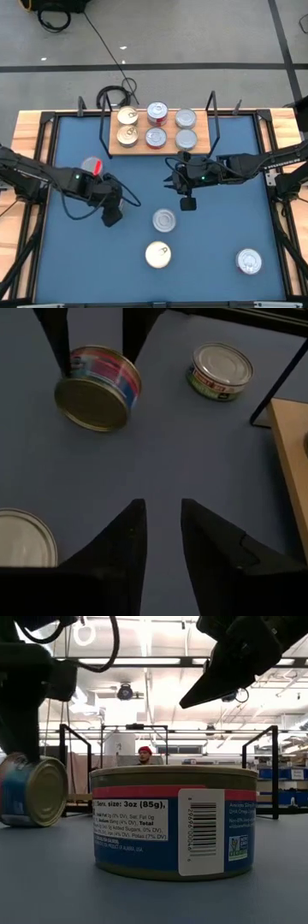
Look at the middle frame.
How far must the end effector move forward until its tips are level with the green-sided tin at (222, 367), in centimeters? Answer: 29.7 cm
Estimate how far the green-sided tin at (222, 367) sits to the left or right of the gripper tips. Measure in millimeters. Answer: 103 mm right
